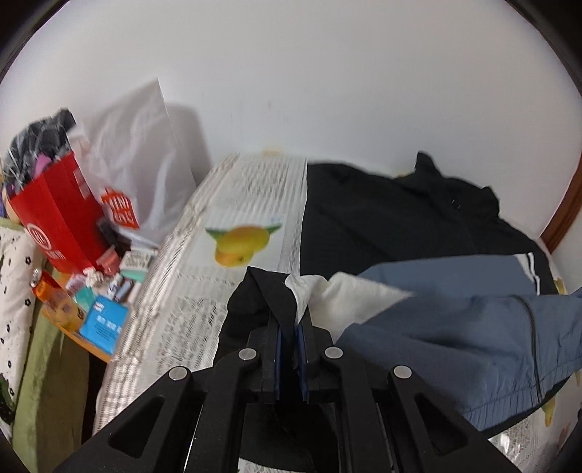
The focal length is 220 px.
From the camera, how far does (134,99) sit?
215mm

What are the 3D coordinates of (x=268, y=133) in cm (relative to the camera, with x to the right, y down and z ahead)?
(-3.1, -19.8, 34.0)

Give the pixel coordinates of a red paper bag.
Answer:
(58,218)

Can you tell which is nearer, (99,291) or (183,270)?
(183,270)

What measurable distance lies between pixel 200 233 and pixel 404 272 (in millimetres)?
204

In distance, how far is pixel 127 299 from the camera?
0.334 meters

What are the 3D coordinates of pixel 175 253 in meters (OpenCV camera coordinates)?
(-0.116, 0.002, 0.213)

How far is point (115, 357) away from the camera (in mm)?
136

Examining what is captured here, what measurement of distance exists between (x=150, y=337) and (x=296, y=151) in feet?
1.126

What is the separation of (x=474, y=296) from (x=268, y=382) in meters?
0.197

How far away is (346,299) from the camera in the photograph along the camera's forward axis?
0.153m

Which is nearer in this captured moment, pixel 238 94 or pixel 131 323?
pixel 131 323

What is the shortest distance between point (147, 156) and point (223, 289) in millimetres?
266

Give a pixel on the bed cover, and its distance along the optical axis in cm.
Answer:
(236, 204), 26.3 cm

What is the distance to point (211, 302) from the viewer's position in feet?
0.588

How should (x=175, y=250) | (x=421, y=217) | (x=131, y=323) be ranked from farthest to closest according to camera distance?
(x=421, y=217)
(x=175, y=250)
(x=131, y=323)

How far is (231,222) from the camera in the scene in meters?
0.243

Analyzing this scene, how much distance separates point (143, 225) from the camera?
34.8cm

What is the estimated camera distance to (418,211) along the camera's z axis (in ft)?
0.867

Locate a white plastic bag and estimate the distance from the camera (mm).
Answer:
[138, 153], 269 mm
